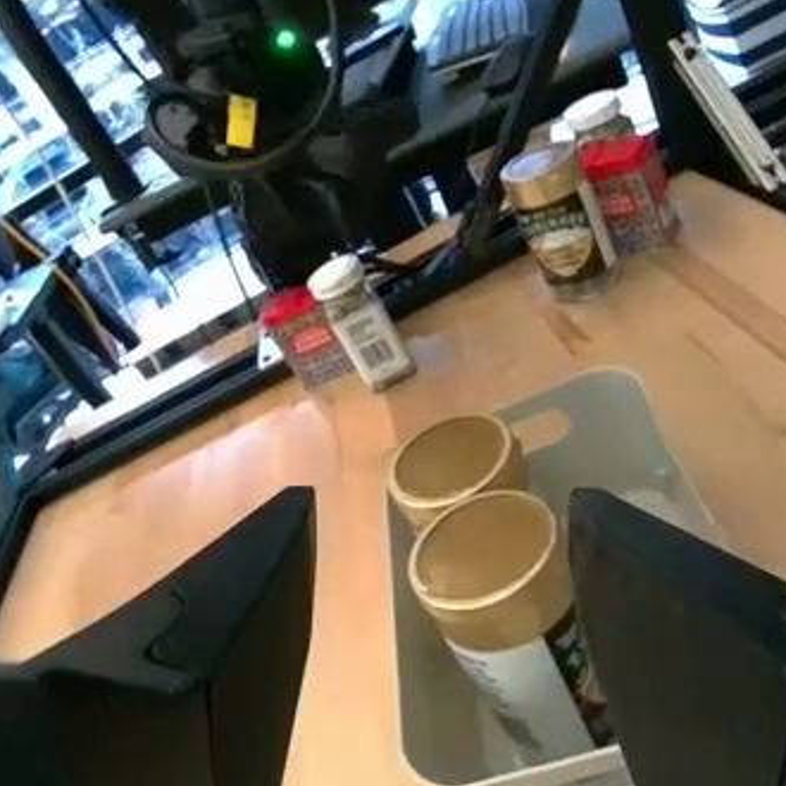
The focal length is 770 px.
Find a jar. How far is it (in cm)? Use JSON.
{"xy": [365, 329], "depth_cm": 61.2}
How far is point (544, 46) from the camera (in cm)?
62.3
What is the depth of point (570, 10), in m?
0.606
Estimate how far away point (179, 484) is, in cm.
67.7
